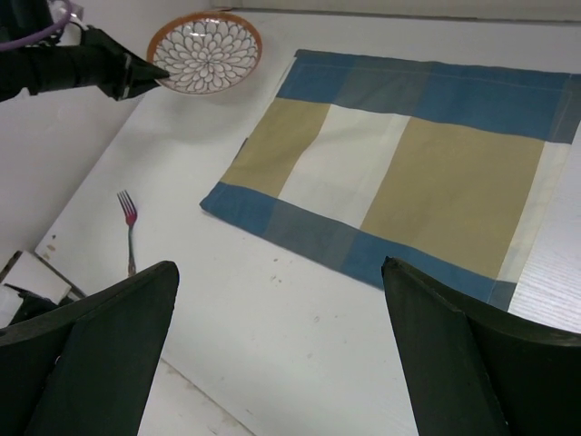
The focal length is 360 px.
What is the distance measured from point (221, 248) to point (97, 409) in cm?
48.8

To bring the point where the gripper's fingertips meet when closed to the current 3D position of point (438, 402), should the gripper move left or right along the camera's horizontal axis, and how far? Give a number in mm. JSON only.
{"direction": "right", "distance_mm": 44}

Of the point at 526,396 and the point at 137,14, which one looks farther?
the point at 137,14

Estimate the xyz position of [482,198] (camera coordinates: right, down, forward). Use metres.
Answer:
(0.241, -0.028, 0.451)

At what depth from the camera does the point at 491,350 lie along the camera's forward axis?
2.68 inches

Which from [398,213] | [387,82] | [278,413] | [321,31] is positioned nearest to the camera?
[278,413]

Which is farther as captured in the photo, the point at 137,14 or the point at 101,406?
the point at 137,14

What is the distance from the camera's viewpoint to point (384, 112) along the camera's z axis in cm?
55.9

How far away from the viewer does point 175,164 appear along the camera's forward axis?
69.4cm

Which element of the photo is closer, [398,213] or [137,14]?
[398,213]

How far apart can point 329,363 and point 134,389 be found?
368mm

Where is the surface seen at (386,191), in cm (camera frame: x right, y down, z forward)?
(13.1, -4.1, 50.1)

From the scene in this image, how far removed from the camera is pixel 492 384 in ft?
0.223

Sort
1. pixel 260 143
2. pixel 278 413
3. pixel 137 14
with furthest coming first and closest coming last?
pixel 137 14 > pixel 260 143 > pixel 278 413

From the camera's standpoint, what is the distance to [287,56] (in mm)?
705

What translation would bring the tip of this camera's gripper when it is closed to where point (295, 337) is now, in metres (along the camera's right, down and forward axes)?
(0.010, 0.134, 0.322)

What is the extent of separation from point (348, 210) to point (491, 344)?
1.470 feet

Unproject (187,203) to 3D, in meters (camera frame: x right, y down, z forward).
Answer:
(-0.187, -0.031, 0.641)

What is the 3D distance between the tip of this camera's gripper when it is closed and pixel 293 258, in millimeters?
372

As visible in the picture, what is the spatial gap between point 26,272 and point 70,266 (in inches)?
4.44

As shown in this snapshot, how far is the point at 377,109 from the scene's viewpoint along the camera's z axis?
1.859 ft

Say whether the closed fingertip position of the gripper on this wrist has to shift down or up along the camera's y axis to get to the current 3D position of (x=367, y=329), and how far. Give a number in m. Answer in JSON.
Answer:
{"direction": "down", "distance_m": 0.115}

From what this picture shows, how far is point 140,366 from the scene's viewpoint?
4.41 inches

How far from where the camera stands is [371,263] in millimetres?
470

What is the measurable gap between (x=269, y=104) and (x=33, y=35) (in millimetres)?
358

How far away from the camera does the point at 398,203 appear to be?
0.489m

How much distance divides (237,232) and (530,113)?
44.8 centimetres
